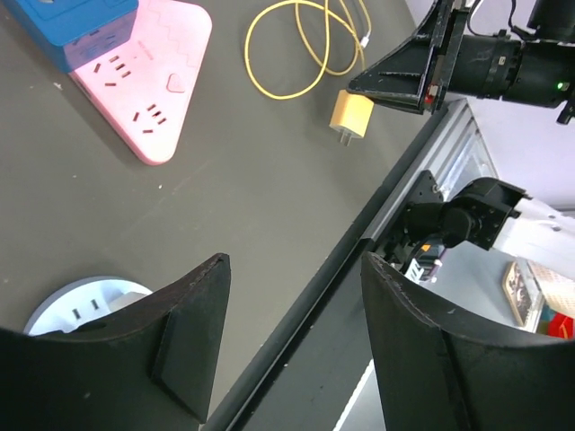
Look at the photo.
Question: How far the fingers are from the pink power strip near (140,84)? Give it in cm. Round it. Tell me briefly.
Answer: approx 21cm

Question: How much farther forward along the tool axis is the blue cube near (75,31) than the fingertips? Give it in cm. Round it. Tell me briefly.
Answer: Estimated 13cm.

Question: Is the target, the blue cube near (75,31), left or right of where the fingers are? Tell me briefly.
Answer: From what I can see, left.

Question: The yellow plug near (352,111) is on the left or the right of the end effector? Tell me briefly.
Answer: The yellow plug near (352,111)? right.

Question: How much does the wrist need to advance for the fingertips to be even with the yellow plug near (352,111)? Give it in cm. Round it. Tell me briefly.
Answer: About 26cm.

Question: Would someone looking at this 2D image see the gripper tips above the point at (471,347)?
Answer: Yes.

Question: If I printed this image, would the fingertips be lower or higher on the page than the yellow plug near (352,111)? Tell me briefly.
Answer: In the image, the fingertips appear lower than the yellow plug near (352,111).

